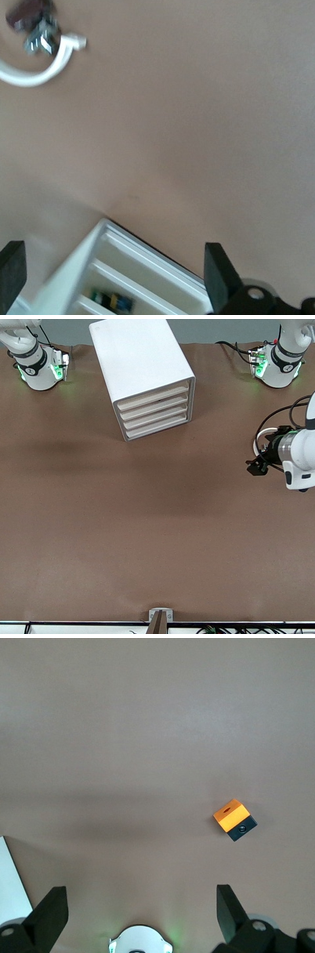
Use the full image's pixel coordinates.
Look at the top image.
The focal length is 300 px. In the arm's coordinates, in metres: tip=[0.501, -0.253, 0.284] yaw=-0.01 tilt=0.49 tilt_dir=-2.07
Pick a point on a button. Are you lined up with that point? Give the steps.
Button: at (110, 301)
Where the gripper would land: (177, 85)
Error right in the picture: about -0.088 m
Error up in the picture: about -0.369 m
Picture right, in the arm's axes = (cos(yaw), sin(yaw)) = (cos(-0.01), sin(-0.01)) = (1.000, -0.010)
Picture up, in the arm's axes = (-sin(yaw), cos(yaw)) = (0.010, 1.000)
Move = error right * picture right + error up * picture up = -0.088 * (1.000, -0.010) + (-0.369) * (0.010, 1.000) = (-0.092, -0.368) m
New position = tip + move = (0.501, -0.253) + (-0.092, -0.368) = (0.409, -0.621) m
Length of the move = sqrt((-0.092)^2 + (-0.368)^2) = 0.379 m
Lined up (within 0.02 m)? 0.379 >= 0.02, so no
